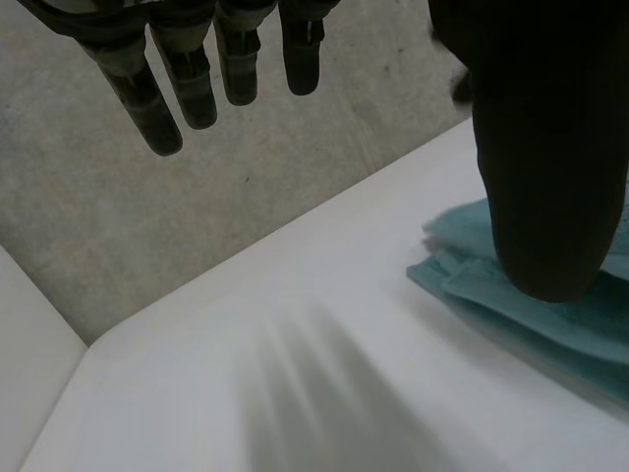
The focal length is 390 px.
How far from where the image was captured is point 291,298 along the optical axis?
0.43m

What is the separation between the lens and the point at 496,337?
257 millimetres

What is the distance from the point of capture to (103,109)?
1.833 ft

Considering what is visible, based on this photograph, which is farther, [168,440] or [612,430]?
[168,440]

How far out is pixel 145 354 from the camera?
18.57 inches

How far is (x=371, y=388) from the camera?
0.27m

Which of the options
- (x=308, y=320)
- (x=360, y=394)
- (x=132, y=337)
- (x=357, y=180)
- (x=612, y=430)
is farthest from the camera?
(x=357, y=180)

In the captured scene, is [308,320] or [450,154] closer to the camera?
[308,320]

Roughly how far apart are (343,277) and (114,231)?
39.0cm

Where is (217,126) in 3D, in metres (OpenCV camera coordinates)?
(-0.155, -0.179, 0.610)

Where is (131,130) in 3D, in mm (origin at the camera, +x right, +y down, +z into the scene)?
(-276, -163, 575)

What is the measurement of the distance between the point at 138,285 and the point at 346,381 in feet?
1.52

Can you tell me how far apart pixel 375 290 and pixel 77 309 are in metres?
0.50

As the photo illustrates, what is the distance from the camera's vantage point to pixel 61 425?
0.41 meters

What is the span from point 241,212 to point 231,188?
0.04 meters

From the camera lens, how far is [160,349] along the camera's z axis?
1.528 ft

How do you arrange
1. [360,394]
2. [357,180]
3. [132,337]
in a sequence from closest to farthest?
[360,394] < [132,337] < [357,180]

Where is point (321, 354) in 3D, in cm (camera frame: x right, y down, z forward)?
(0.5, 9.6, 32.2)

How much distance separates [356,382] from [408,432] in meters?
0.06

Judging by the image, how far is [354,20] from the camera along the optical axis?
63.8 centimetres

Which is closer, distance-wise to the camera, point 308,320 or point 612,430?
point 612,430

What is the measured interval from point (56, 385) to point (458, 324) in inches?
19.27

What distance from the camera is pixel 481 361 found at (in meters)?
0.25
